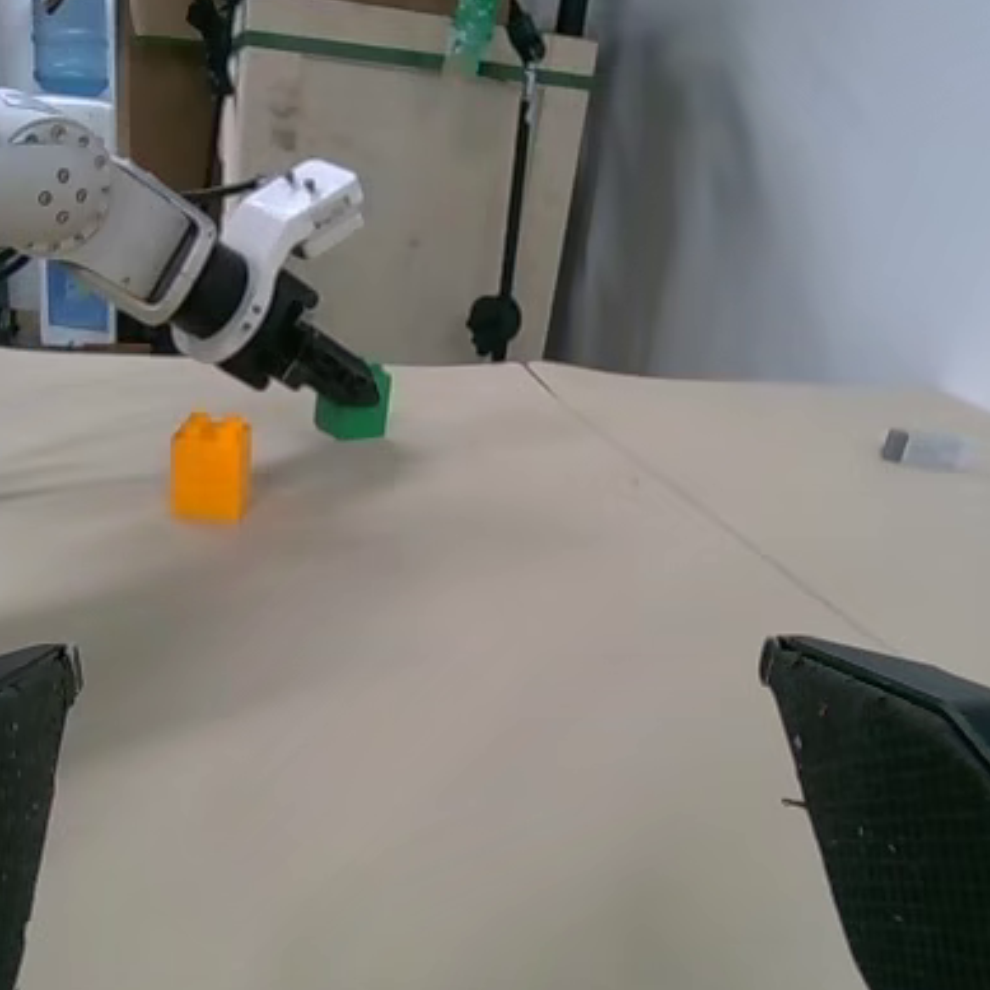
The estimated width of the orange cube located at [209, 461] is 0.035 m.
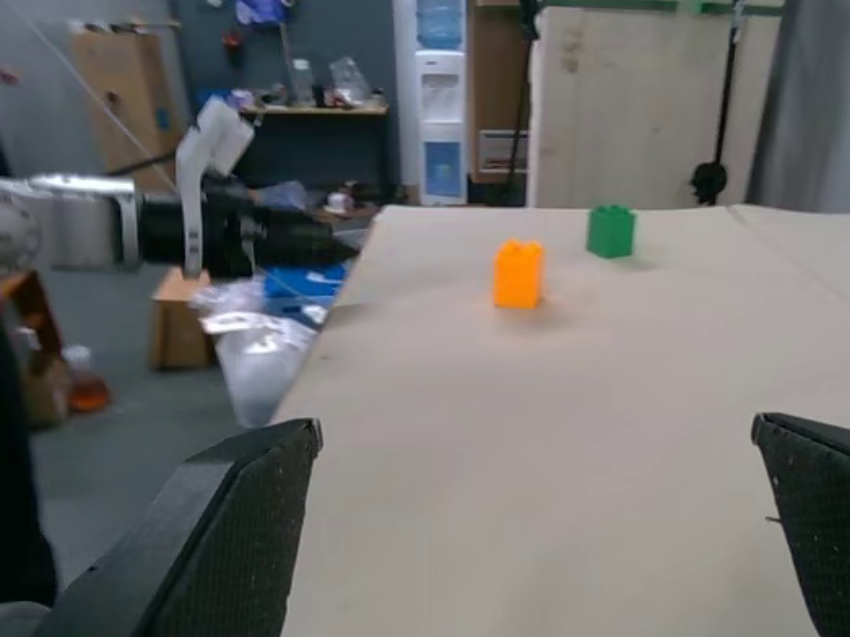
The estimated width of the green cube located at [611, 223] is 0.039 m.
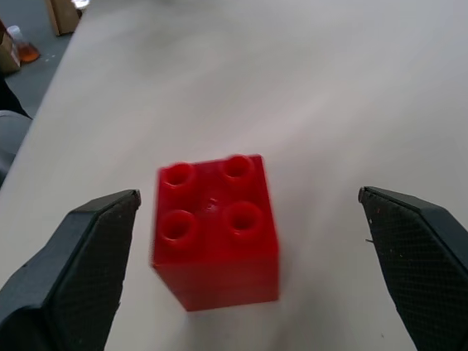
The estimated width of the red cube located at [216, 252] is 0.035 m.
